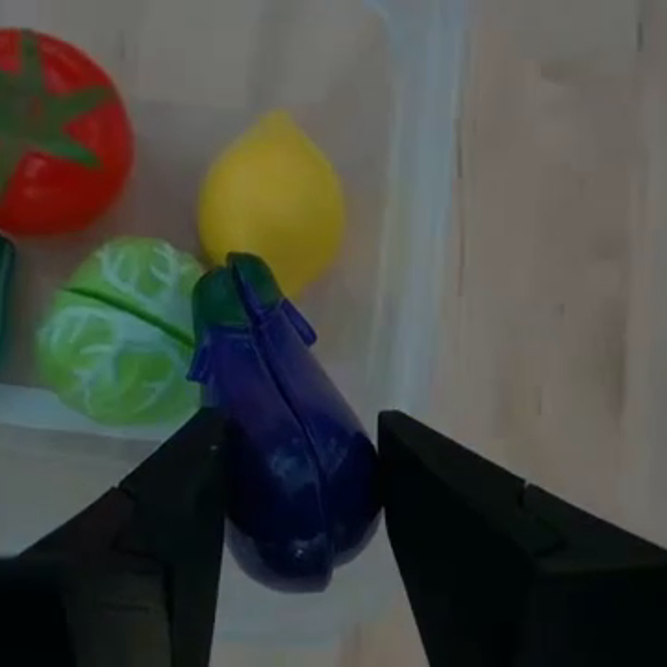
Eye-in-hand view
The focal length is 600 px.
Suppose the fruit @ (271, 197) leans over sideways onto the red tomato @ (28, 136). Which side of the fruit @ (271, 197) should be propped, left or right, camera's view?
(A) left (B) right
A
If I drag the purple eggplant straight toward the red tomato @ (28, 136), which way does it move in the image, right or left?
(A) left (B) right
A
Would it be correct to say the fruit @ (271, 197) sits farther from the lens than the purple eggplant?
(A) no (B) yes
B
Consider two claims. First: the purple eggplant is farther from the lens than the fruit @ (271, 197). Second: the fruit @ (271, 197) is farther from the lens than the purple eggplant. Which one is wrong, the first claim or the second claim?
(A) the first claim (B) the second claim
A
